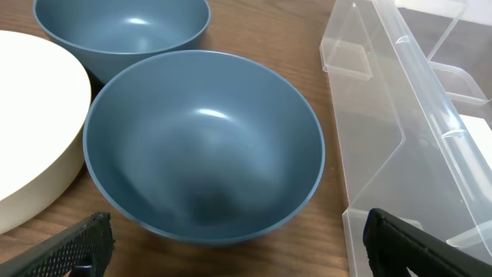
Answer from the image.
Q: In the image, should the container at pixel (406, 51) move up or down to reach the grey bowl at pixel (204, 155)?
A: Down
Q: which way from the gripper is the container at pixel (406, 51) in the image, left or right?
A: Right
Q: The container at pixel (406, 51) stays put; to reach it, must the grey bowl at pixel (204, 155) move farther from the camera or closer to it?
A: Closer
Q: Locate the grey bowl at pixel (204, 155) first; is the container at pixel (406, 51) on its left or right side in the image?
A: Right
